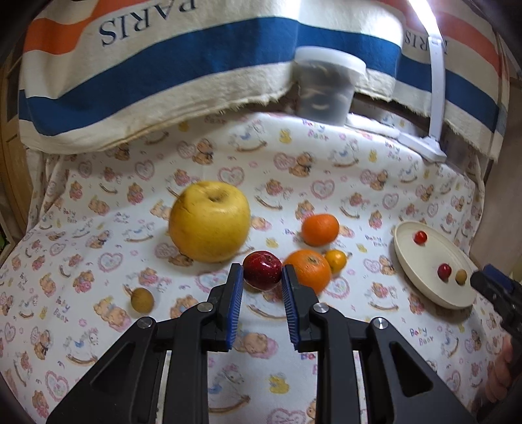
> If the camera were centred on the small red fruit @ (421, 237) and should pan to centre the small red apple @ (261, 267), which pan direction would be an error, left or right?
Right.
> Does a rightward nudge carry the small red fruit @ (421, 237) away from the centre or toward the centre of the image?
Away from the centre.
> Is it correct to say that the small red fruit @ (421, 237) sits nearer to the camera than the big yellow apple @ (209, 222)?
No.
> Imagine wiping the image blank with a sideways stroke beginning at the right border. Does the striped cloth @ (163, 59) vanish ahead of the centre point?
No.
